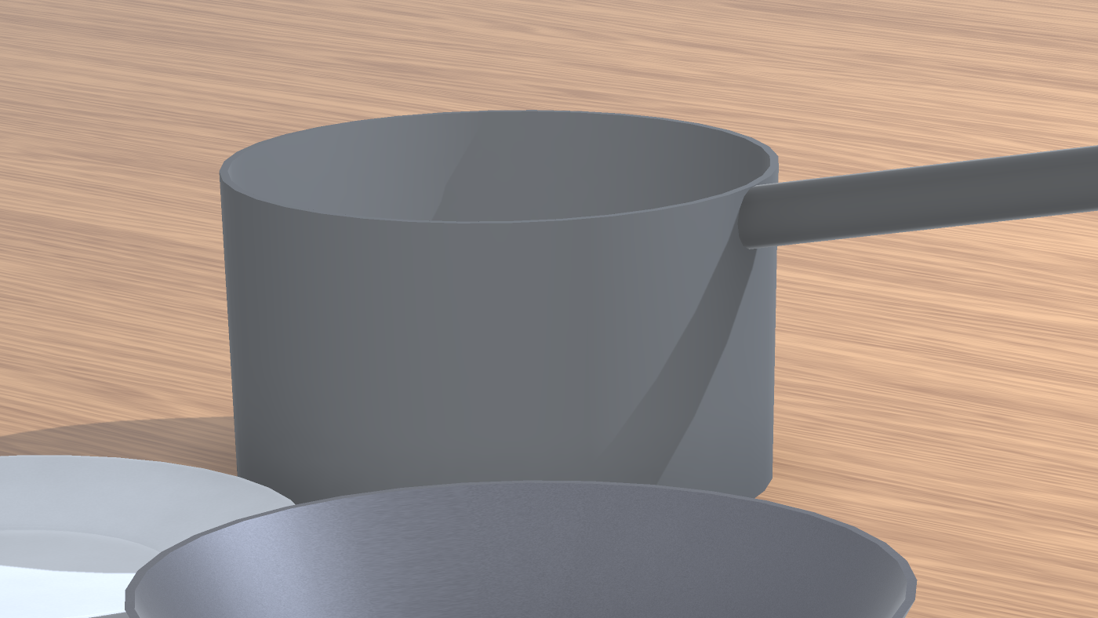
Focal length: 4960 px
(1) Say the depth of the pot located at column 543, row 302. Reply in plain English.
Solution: From the lens, the pot located at column 543, row 302 is about 5.5 ft away.
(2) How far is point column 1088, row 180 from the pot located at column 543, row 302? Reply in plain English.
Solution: The 3D distance between point column 1088, row 180 and the pot located at column 543, row 302 comes to 0.6 ft.
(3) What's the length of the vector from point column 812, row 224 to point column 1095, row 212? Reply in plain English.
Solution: A straight line from point column 812, row 224 to point column 1095, row 212 would be 1.7 ft long.
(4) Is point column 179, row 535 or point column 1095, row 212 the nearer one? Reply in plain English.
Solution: Of point column 1095, row 212 and point column 179, row 535, the one nearer the lens is point column 179, row 535.
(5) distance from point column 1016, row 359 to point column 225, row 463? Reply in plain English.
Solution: The distance from point column 1016, row 359 to point column 225, row 463 is 1.1 ft.
